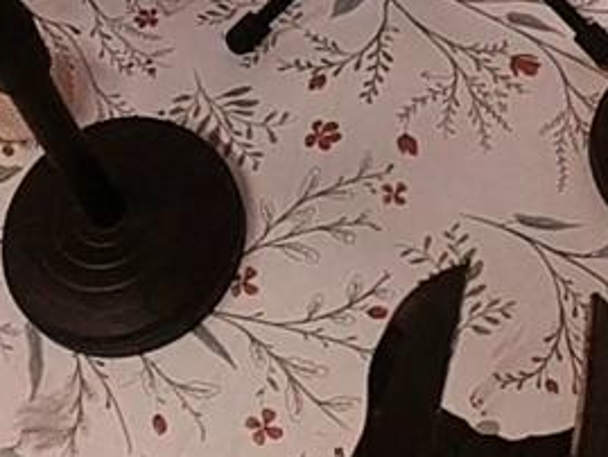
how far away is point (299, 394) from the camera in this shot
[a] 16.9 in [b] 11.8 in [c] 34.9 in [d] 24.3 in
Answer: [b] 11.8 in
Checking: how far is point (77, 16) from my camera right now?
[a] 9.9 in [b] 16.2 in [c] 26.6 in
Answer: [b] 16.2 in
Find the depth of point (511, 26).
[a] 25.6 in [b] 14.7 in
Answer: [b] 14.7 in
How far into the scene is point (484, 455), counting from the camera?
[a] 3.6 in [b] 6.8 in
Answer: [a] 3.6 in
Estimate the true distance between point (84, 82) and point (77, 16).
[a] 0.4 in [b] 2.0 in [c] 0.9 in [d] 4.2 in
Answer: [b] 2.0 in
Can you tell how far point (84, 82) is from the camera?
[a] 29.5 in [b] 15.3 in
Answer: [b] 15.3 in
